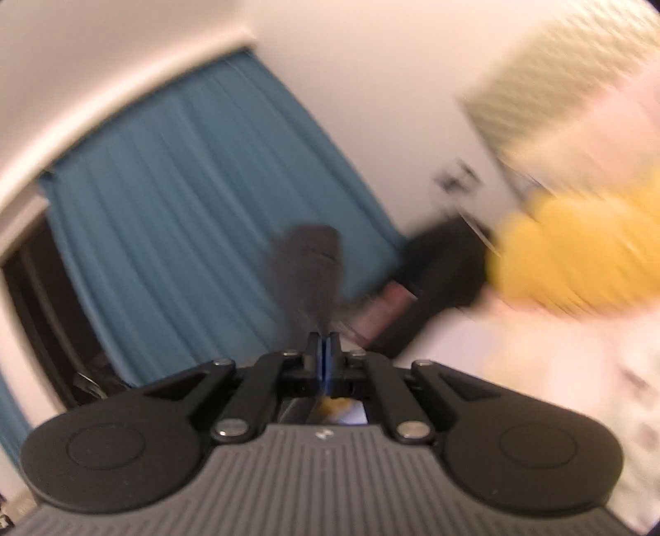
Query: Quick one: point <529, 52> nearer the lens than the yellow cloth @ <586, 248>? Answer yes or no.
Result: no
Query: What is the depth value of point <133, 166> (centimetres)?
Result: 140.8 cm
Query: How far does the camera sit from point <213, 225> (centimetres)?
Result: 150.7 cm
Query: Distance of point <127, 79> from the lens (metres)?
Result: 1.318 m
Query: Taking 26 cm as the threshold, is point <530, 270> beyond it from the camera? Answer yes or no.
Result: yes
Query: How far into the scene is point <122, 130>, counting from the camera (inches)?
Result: 55.1 in
